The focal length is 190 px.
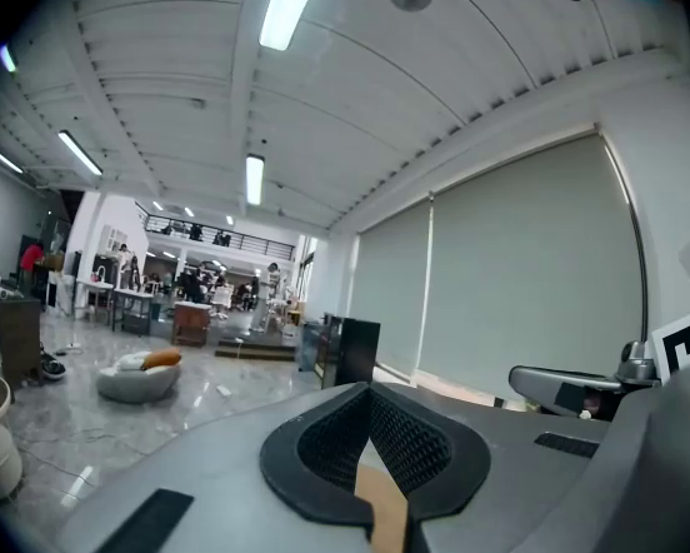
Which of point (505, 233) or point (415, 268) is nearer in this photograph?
point (505, 233)

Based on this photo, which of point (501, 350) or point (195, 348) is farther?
point (195, 348)

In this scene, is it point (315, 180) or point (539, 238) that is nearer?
point (539, 238)

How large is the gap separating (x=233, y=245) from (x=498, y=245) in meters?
6.317

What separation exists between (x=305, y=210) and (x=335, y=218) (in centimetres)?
60.8

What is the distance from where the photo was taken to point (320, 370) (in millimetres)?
2744

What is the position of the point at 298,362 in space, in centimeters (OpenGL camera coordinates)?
(-83.4, -147.2, -307.2)

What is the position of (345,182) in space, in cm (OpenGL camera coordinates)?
(-0.9, 135.3, -258.4)

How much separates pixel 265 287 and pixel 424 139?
13.518 ft

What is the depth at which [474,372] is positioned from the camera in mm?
1158

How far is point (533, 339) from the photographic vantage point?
84.0cm

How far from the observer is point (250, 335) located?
3802mm

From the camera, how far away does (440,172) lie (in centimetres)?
171.3

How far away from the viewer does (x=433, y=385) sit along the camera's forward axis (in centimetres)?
157.5

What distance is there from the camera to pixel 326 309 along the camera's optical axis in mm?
3763

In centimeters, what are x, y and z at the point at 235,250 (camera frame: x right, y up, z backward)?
(-334.4, 80.8, -546.2)

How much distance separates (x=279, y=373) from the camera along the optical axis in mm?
2626

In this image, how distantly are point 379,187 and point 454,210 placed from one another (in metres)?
1.241

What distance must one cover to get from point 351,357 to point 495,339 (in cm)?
121.4

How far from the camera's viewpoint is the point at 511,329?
991 mm

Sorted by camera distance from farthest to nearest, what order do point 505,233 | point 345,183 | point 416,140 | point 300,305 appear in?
1. point 300,305
2. point 345,183
3. point 416,140
4. point 505,233

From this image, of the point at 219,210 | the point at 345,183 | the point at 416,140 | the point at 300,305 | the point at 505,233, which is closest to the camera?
the point at 505,233

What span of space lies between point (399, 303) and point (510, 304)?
124.1cm
